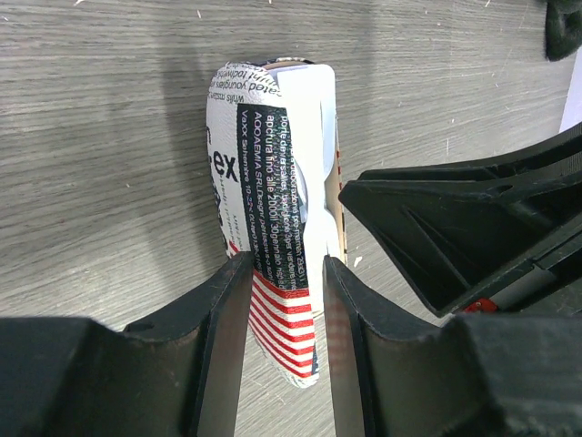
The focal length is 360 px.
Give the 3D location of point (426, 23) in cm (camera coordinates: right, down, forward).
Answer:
(10.7, -15.5, 27.7)

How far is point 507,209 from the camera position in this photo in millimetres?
137

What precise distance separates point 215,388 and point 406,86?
26.9cm

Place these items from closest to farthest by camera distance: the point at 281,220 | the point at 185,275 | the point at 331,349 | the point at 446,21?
the point at 331,349 < the point at 281,220 < the point at 185,275 < the point at 446,21

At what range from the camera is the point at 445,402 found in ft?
0.13

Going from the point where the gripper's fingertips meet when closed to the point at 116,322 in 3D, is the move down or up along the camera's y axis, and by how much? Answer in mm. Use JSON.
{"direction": "down", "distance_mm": 34}

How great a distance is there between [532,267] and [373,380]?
110 millimetres

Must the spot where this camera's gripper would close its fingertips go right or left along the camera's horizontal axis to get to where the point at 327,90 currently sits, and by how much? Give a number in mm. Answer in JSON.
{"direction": "right", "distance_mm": 19}

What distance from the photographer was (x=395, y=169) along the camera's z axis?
193 millimetres

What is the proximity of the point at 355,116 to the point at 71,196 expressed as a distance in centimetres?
18.2

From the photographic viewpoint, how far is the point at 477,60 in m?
0.34

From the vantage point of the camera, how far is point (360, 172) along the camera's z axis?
26.8 centimetres

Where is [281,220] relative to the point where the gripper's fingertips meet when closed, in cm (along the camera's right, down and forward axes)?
(-0.2, -1.7, -1.0)

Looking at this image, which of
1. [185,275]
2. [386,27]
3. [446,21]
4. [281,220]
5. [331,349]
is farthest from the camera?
[446,21]

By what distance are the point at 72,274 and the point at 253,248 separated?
8.2 centimetres

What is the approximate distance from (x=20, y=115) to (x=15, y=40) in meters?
0.03

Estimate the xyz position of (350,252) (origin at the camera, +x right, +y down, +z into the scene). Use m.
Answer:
(0.048, 0.026, 0.286)

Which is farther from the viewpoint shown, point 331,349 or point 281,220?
point 281,220

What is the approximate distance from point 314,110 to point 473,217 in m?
0.08

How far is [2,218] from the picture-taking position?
135 mm

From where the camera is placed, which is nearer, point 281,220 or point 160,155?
point 281,220

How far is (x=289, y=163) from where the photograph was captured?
0.13 m

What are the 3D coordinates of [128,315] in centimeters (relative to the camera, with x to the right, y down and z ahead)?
(-8.2, 4.8, 17.7)

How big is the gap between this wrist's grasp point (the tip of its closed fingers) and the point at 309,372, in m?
0.06

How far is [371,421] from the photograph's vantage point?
0.230 feet

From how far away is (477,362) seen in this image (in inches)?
1.33

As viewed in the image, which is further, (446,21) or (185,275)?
(446,21)
